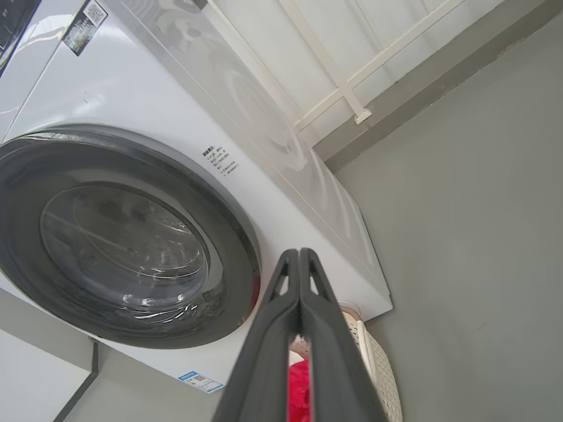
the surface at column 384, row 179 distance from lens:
95 centimetres.
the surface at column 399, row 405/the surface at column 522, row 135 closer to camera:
The surface at column 399, row 405.
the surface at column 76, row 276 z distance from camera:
57 centimetres.
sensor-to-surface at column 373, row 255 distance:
67 centimetres.
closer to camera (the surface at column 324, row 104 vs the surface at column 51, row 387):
The surface at column 324, row 104.
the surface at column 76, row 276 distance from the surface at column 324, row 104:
99 centimetres.
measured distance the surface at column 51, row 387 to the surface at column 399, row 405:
165 centimetres.
